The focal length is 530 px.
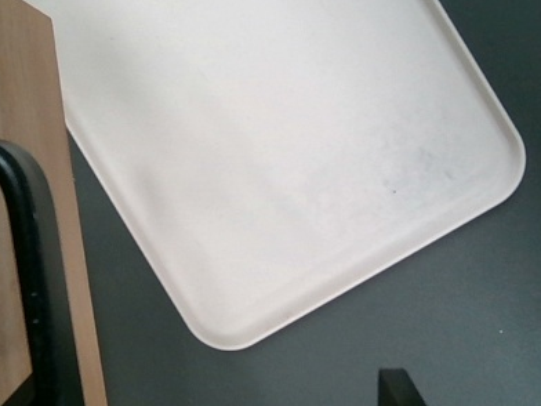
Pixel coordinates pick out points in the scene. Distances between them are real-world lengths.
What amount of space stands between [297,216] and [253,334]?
0.094m

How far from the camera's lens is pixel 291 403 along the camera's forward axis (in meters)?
0.403

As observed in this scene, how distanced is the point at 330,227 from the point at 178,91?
0.148 metres

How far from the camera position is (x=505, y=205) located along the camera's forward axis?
1.251ft

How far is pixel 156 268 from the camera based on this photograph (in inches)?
15.61

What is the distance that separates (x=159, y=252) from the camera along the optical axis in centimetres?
39.6

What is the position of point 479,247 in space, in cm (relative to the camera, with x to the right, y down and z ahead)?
(14.9, 3.2, 38.5)

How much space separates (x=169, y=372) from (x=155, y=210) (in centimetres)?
12.5

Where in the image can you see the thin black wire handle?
(35, 279)

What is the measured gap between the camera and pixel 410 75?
0.376 meters

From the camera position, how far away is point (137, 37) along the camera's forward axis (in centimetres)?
38.4

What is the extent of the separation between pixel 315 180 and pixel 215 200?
7.4 cm

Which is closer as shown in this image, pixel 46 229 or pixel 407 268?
pixel 46 229

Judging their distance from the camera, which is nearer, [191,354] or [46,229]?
[46,229]

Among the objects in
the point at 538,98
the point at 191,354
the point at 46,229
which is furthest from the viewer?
the point at 191,354

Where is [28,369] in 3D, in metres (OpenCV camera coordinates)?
(-0.085, 0.059, 0.184)

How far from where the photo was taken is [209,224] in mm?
393

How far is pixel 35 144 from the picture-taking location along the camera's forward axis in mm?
220
